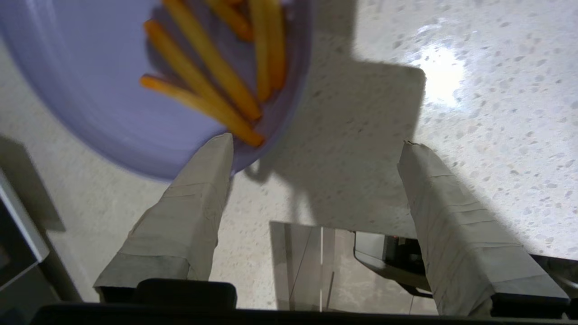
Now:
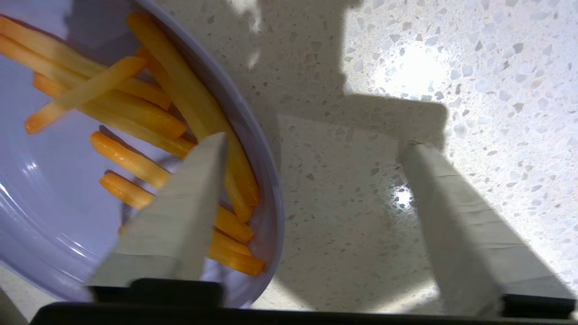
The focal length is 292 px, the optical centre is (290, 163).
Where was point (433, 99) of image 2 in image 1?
out of view
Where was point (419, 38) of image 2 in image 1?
out of view
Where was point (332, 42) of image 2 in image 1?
out of view
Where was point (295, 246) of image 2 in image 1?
[316, 128]
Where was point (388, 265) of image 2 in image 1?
[398, 149]
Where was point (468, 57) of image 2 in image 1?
out of view
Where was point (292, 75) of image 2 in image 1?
out of view
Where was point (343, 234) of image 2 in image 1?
[361, 114]
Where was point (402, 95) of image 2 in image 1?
out of view
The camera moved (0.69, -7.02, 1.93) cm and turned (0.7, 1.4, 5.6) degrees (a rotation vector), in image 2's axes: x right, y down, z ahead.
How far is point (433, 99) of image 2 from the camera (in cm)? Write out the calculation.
Match in image 1: out of view, so can't triangulate
Depth by eye ≈ 12.0 cm
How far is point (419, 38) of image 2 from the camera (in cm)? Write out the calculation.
Match in image 1: out of view, so can't triangulate
Depth by eye ≈ 11.1 cm
